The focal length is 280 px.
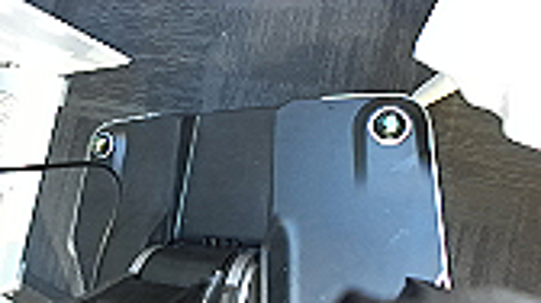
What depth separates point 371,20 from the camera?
2.280ft

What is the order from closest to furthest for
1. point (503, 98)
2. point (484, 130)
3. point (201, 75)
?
point (503, 98) < point (484, 130) < point (201, 75)

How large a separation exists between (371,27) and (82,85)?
38.39 inches

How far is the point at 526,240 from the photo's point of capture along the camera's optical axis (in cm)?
58.0

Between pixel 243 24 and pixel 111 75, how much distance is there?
0.501 metres

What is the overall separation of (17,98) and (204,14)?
0.639 m

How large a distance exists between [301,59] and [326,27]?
0.104 m

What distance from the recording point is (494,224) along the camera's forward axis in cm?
60.3

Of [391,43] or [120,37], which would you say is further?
[120,37]

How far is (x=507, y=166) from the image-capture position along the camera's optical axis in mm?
603

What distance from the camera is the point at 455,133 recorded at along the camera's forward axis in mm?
639

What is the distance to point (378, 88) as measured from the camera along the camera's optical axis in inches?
26.64

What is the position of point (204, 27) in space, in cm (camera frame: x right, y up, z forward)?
(-17.8, 38.5, 85.5)

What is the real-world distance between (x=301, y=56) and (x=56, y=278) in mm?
1077

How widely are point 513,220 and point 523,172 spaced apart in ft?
0.343

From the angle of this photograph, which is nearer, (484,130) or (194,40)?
(484,130)

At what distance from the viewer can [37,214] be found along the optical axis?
101.8 cm

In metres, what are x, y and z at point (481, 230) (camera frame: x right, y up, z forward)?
(0.476, -0.167, 0.610)

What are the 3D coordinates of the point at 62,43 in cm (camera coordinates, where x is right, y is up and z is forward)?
(-51.5, 28.4, 71.9)

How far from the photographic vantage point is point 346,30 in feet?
2.342

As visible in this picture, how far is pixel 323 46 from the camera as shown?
729mm

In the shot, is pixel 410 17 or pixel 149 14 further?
pixel 149 14

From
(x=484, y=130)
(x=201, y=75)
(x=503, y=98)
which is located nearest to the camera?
(x=503, y=98)
